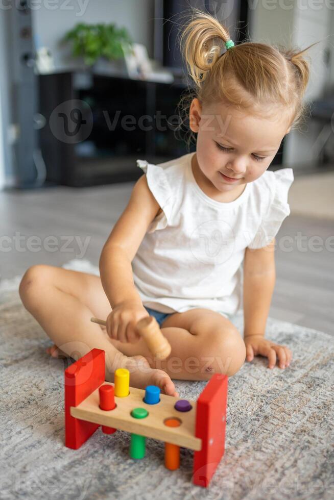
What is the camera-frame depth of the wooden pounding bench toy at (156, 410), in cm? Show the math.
Edges: (64, 401), (225, 433)
Actual size parallel to the image plane ~ 18.4 cm
Apparent size = sqrt((225 - 64)**2 + (433 - 401)**2) = 164 px
Focal length ~ 490 px
Distance from the camera = focal length * actual size / apparent size = 490 * 18.4 / 164 = 55.0 cm
